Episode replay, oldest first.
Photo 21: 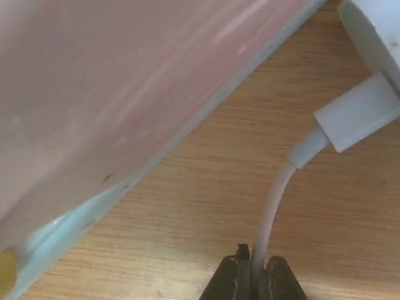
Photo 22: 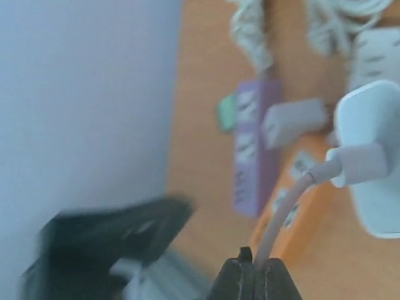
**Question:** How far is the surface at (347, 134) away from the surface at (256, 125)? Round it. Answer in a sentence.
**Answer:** The distance is about 35 centimetres.

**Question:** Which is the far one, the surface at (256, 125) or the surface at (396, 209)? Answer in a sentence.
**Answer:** The surface at (256, 125) is further.

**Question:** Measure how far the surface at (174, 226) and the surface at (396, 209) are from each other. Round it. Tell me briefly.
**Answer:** 14 centimetres

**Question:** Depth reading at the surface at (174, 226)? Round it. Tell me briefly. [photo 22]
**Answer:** Estimated at 24 centimetres.

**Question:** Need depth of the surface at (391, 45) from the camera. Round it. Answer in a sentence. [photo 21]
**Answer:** Its depth is about 7 centimetres.

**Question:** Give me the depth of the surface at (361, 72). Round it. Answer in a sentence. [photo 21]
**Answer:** That's 10 centimetres.

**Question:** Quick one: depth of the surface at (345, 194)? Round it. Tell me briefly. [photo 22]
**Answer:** Close to 40 centimetres.

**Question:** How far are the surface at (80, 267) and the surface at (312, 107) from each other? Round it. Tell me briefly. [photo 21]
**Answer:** About 7 centimetres apart.

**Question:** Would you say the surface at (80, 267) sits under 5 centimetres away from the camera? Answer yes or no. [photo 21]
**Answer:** no

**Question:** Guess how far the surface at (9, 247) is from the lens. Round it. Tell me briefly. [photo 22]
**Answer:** 72 centimetres, roughly.

